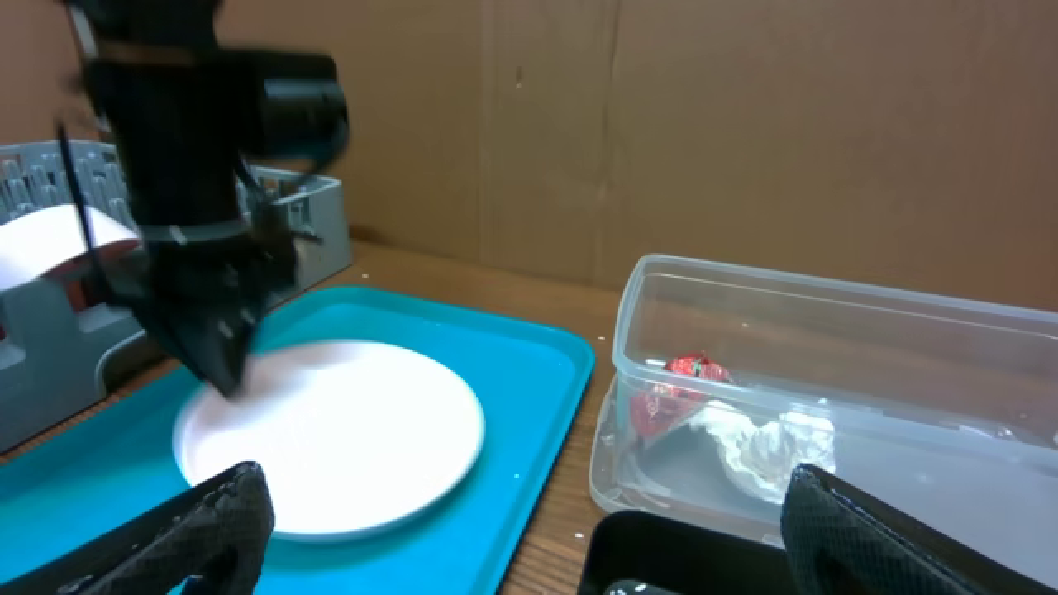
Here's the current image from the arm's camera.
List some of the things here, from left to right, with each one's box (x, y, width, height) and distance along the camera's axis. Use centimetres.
blue tray: [0, 288, 593, 305], 45.1 cm
gray dish rack: [0, 140, 352, 313], 37.9 cm
black container: [579, 511, 218, 84], 29.2 cm
clear plastic container: [590, 256, 468, 331], 40.7 cm
red wrapped candy: [630, 352, 101, 88], 30.5 cm
crumpled white plastic: [688, 400, 148, 104], 29.4 cm

